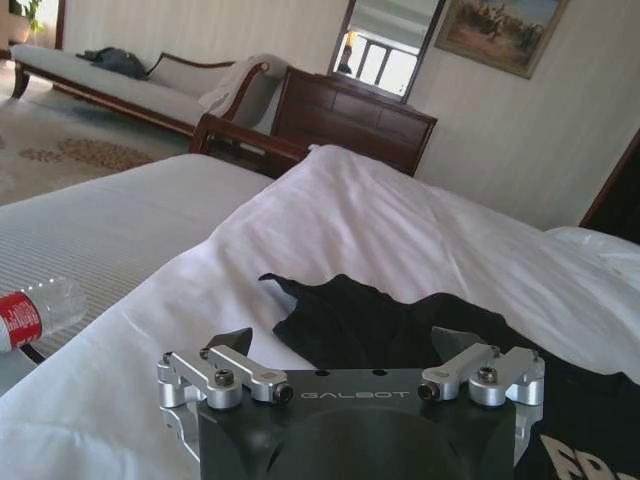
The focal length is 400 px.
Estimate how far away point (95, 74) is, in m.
2.882
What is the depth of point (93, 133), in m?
2.819
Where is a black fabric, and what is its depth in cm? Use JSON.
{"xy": [112, 59], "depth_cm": 311.4}
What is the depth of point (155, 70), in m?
3.371
